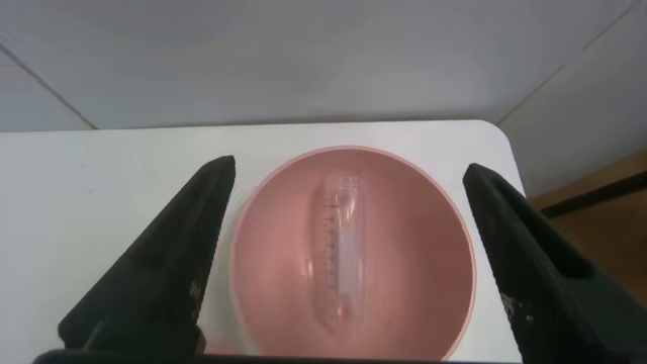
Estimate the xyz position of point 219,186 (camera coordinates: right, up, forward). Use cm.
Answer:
(-3.5, 0.0, 11.4)

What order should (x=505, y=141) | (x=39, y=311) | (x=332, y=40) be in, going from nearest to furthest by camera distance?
(x=332, y=40), (x=39, y=311), (x=505, y=141)

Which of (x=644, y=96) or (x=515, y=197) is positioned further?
(x=644, y=96)

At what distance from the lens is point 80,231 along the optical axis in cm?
25.6

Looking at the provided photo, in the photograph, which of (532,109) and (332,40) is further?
(532,109)

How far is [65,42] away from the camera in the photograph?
7.69 inches

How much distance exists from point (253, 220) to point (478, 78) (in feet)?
0.704

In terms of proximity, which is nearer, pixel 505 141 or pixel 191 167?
pixel 191 167

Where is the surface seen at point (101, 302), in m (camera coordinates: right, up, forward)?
(-0.050, -0.026, 0.073)

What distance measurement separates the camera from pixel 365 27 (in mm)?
206

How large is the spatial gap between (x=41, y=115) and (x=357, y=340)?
30.2 centimetres

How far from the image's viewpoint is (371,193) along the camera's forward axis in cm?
24.4

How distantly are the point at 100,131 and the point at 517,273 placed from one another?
1.065 ft

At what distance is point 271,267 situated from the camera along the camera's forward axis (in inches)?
9.02

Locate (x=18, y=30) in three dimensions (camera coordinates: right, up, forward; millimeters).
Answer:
(-172, 88, 185)

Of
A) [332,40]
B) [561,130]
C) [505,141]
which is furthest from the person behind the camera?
[561,130]

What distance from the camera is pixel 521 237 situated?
88mm

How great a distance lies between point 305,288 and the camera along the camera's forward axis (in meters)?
0.246

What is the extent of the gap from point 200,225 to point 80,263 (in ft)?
0.702

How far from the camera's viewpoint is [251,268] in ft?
0.672

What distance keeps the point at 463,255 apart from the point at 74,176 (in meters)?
0.306

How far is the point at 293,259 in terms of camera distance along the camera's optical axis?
0.815ft

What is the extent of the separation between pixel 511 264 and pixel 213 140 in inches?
10.16
